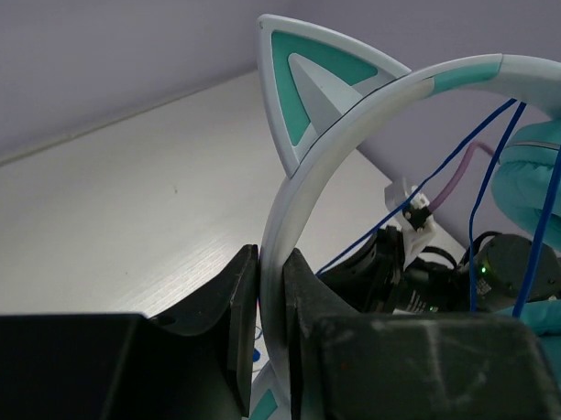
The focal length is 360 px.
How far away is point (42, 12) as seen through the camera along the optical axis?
0.48 metres

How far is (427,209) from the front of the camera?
0.34 meters

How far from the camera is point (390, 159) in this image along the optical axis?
870 mm

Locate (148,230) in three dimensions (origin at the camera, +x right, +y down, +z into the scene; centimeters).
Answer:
(-22.6, 3.4, 61.3)

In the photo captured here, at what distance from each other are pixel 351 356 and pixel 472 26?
2.510 feet

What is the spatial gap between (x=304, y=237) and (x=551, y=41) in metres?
0.53

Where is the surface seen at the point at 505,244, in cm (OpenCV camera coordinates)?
(20.1, 3.1, 31.5)

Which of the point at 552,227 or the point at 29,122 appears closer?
the point at 552,227

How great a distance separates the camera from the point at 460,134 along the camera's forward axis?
2.400ft

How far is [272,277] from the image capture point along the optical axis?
0.410ft

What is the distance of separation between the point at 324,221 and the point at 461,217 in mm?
333

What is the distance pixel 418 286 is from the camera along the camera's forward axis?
36.6cm

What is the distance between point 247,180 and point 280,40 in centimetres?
62.6

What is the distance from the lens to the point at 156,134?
729 mm

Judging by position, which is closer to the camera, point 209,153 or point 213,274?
point 213,274

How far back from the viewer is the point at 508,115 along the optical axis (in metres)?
0.66

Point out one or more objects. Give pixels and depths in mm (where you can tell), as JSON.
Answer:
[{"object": "thin blue cord", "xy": [503, 143]}, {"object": "cat-ear point", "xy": [311, 81], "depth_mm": 120}]

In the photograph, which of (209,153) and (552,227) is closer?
(552,227)
